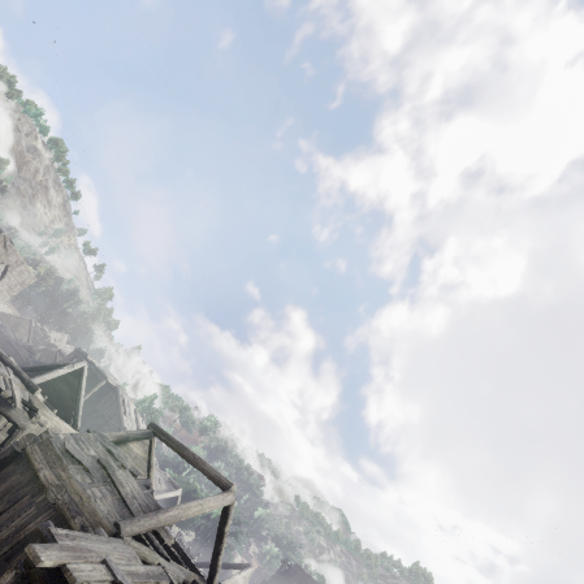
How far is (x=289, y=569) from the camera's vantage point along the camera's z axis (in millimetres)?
50726

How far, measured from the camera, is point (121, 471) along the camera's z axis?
12799 millimetres

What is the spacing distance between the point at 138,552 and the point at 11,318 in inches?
2191

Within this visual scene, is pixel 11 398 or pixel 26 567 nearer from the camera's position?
pixel 26 567

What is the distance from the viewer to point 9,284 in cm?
3570

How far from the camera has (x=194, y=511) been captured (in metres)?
12.7

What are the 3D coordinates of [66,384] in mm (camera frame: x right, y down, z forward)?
(-14876, 6119, 25572)

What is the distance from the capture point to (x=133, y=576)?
8.67m

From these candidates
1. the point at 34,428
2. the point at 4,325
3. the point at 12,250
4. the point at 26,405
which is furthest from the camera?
the point at 4,325

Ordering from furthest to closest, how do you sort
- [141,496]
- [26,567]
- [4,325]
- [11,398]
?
[4,325] → [11,398] → [141,496] → [26,567]

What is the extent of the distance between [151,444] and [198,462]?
2.87 m

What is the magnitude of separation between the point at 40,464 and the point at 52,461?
0.33 meters

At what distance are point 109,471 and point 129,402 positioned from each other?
35638 millimetres

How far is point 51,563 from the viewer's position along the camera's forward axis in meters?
7.13

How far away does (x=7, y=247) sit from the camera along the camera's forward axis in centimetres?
3418

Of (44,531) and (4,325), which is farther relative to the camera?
(4,325)

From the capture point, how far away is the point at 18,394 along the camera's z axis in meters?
17.4

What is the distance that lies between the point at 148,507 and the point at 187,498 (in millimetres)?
35447

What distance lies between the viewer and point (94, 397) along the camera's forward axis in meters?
42.6

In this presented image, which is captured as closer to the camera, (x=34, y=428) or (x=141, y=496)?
(x=141, y=496)

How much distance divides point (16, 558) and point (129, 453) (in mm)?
6453

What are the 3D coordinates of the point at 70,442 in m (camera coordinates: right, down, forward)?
(-7.27, 4.95, 12.65)

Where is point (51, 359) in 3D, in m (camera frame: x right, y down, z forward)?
(-38.42, 10.86, 61.68)
